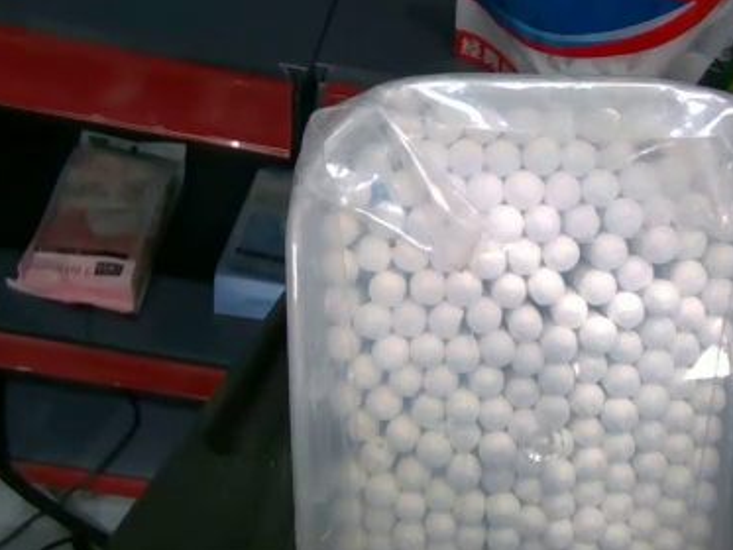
closer to viewer the spot at pixel <44, 309> vs the spot at pixel <692, 18> ... the spot at pixel <692, 18>
the spot at pixel <168, 352> distance from lens ... 72.1 cm
the spot at pixel <177, 384> or the spot at pixel <54, 549> farther away ... the spot at pixel <54, 549>
the spot at pixel <107, 301> camera depth ... 72.6 cm
measured depth of the spot at pixel <452, 46> ... 33.1 cm
